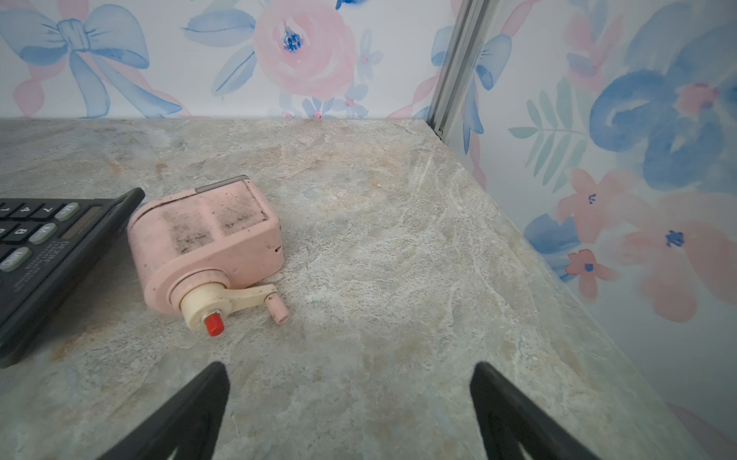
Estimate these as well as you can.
**Question:** Tell me the sideways offset of the calculator relative to the end effector. Answer in a sentence.
**Answer:** The left/right displacement of the calculator relative to the tool tip is 214 millimetres left.

**Question:** How far must the jaws travel forward to reach the level of the calculator? Answer in a sentence.
**Answer:** The forward distance from the fingertips along the approach axis to the calculator is 100 millimetres.

